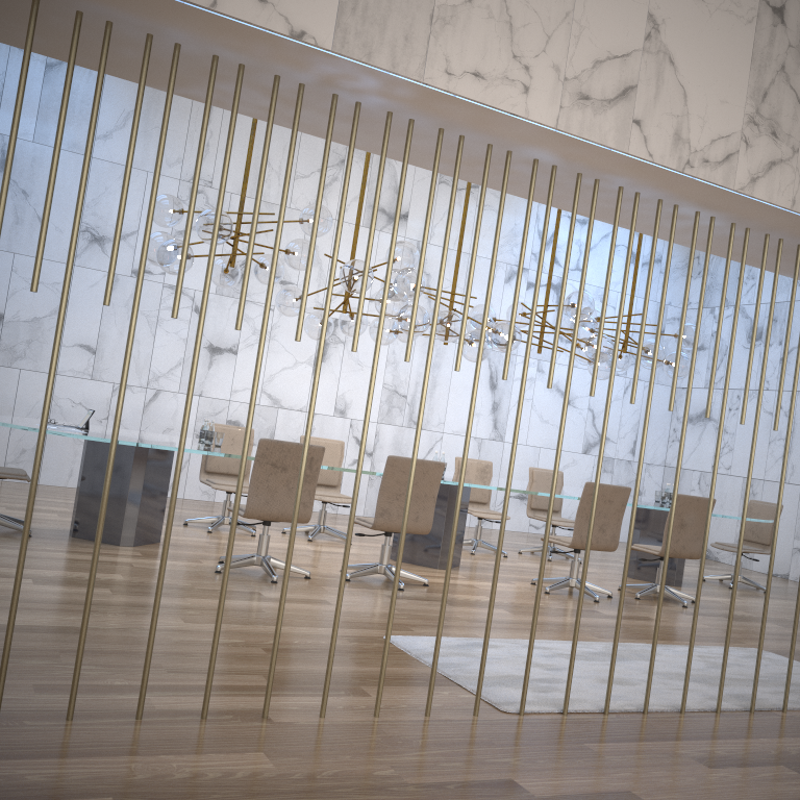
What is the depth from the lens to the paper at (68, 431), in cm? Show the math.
Edges: (47, 427), (88, 432)
Real size across the line of sight ≈ 30.1 cm
Size in the image = √((88 − 47)² + (432 − 427)²) = 41 px
Focal length ≈ 920 px
Distance from the camera = focal length × real size / size in the image = 920 × 30.1 / 41 = 675.4 cm
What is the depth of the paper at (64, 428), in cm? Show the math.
Edges: (46, 426), (84, 430)
Real size across the line of sight ≈ 28.9 cm
Size in the image = √((84 − 46)² + (430 − 426)²) = 38 px
Distance from the camera = focal length × real size / size in the image = 920 × 28.9 / 38 = 699.7 cm
